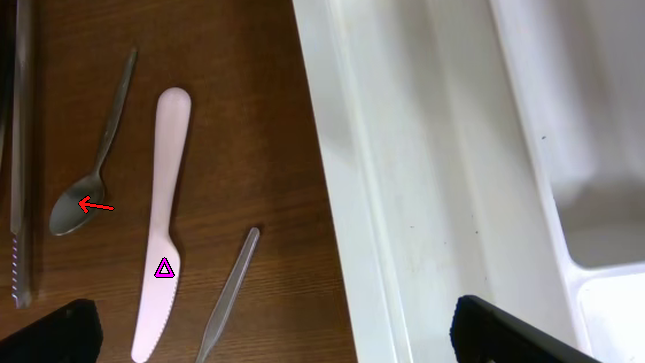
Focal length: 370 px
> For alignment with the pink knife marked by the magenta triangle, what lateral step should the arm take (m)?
left by 0.072
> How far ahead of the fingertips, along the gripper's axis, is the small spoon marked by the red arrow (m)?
0.150
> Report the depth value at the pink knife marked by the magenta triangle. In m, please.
0.236
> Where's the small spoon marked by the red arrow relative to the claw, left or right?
left
